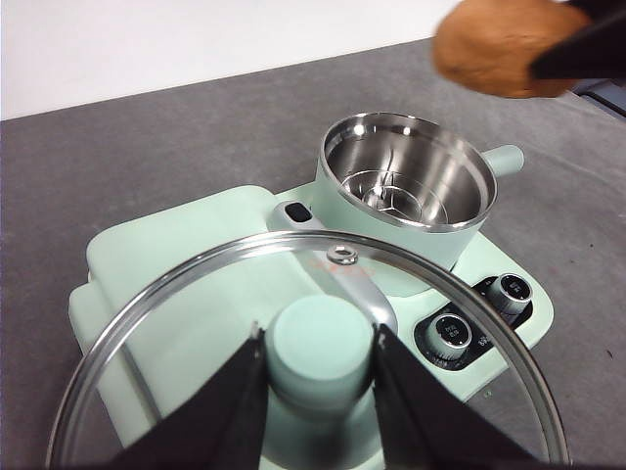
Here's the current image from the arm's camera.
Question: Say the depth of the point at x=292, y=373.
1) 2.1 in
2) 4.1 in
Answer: 2) 4.1 in

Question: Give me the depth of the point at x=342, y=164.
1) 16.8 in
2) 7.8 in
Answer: 1) 16.8 in

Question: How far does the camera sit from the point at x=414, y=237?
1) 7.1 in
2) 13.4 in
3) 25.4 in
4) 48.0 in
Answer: 2) 13.4 in

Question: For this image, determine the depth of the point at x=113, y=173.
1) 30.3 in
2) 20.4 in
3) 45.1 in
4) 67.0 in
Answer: 2) 20.4 in

